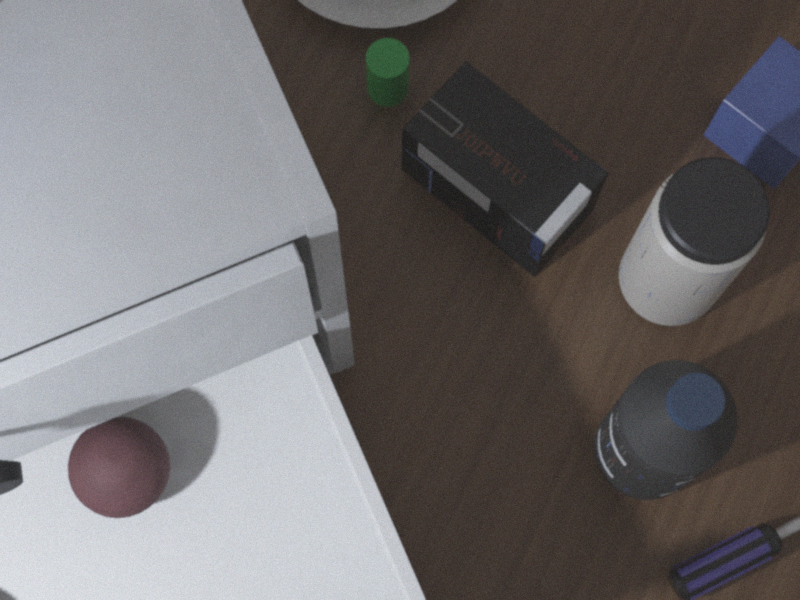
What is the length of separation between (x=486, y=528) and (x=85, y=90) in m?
0.41

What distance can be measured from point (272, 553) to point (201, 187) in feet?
1.07

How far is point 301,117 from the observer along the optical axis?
98.2 cm

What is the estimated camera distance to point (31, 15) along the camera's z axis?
658 mm

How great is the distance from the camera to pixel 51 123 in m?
0.64

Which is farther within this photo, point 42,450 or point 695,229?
point 42,450

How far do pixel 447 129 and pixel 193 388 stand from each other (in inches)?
9.35

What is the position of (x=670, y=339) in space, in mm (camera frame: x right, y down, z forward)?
(183, 27, 940)

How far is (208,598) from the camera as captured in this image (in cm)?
87.5

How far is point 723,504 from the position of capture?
910 millimetres

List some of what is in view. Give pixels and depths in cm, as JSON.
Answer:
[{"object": "block", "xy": [763, 115], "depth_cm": 91.7}, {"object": "ball", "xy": [119, 467], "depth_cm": 83.5}]

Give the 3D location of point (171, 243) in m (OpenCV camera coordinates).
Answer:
(-0.104, -0.026, 0.628)

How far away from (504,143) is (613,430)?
19.9cm

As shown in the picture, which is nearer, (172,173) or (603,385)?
(172,173)

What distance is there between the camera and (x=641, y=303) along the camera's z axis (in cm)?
91.8

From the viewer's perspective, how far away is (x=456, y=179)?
2.962 ft

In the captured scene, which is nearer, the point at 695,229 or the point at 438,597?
the point at 695,229

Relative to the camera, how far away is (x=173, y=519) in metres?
0.89
